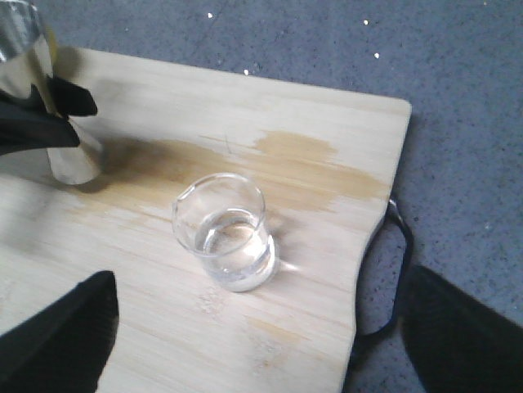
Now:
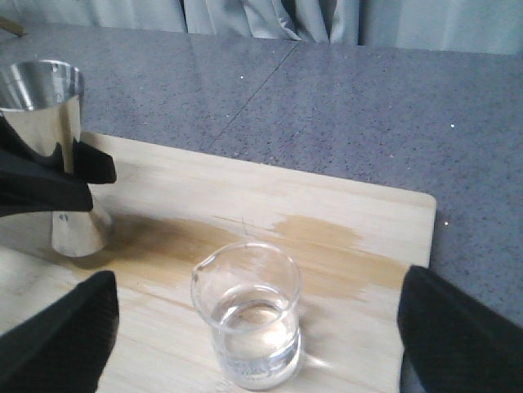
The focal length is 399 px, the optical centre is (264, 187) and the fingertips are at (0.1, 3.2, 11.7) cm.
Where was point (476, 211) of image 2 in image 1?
[452, 113]
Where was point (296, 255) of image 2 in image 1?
[274, 171]
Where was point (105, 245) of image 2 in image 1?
[101, 170]
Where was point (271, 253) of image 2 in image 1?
[241, 183]
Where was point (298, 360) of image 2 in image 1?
[273, 266]
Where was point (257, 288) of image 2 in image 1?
[233, 211]
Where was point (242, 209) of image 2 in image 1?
[225, 126]
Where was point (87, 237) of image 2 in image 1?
[83, 166]
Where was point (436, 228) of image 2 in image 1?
[410, 135]
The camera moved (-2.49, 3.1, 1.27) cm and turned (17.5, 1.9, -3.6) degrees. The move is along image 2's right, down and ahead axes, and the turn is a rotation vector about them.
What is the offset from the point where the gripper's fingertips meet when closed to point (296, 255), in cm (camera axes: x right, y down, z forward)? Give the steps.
Same point in image 1: (274, 171)
Lens distortion: small
With the camera's turn undone = (274, 171) rotated by (-17.5, -1.9, 3.6) degrees = (258, 296)
Parallax in y = 296 - 255 = 41 px
Pixels from centre = 296 - 187 = 109 px
Depth = (focal length · move down - pixels from centre · move ahead) / parallax = (399 · 3.1 - 109 · 1.27) / 41 = (1236.9 - 138.43) / 41 = 1098.47 / 41 = 26.8 cm
Right of the camera = (x - centre x) · depth / focal length = (296 - 264) · 26.8 / 399 = 2.1 cm
Down from the camera = (y - centre y) · depth / focal length = (255 - 187) · 26.8 / 399 = 4.6 cm
Offset = (right, down, depth) - fingertips = (2.1, 4.6, 26.8) - (0.1, 3.2, 11.7) = (2.0, 1.4, 15.1) cm
Would the fingertips close on that exact spot? no
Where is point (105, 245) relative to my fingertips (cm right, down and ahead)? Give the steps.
Same point in image 1: (101, 170)
Lens distortion: small
With the camera's turn undone = (101, 170) rotated by (-17.5, -1.9, 3.6) degrees = (77, 284)
Parallax in y = 284 - 245 = 39 px
Pixels from centre = 284 - 187 = 97 px
Depth = (focal length · move down - pixels from centre · move ahead) / parallax = (399 · 3.1 - 97 · 1.27) / 39 = (1236.9 - 123.19) / 39 = 1113.71 / 39 = 28.6 cm
Right of the camera ≈ -11.3 cm
Down from the camera ≈ 4.1 cm
Offset = (right, down, depth) - fingertips = (-11.3, 4.1, 28.6) - (0.1, 3.2, 11.7) = (-11.4, 0.9, 16.9) cm
Would the fingertips close on that exact spot? no
